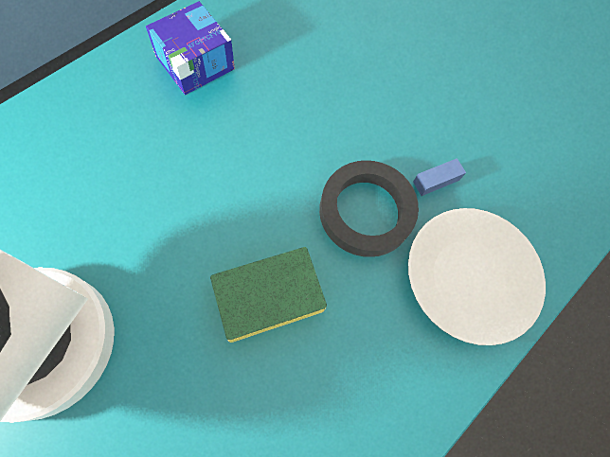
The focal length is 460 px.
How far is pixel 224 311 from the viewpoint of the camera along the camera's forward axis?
46.9 cm

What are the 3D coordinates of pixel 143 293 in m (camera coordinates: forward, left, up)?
(0.498, 0.171, -0.069)

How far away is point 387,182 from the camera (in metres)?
0.539

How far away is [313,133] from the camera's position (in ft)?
1.893

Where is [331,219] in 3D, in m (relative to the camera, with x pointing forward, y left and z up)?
(0.514, -0.030, 0.011)

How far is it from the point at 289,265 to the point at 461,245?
20.4 cm

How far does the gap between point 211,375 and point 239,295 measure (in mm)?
84

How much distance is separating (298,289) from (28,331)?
0.238m

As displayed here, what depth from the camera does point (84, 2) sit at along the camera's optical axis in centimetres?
154.2

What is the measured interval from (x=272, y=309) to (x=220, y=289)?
0.188ft

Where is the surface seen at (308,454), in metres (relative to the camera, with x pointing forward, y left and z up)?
(0.456, -0.003, -0.218)

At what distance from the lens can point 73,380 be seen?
0.433m

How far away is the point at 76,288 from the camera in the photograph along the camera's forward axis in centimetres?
46.1

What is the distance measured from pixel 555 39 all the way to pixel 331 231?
0.458m

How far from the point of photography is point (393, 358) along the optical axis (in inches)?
19.35

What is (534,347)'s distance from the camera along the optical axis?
1390mm

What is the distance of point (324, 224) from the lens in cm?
52.5
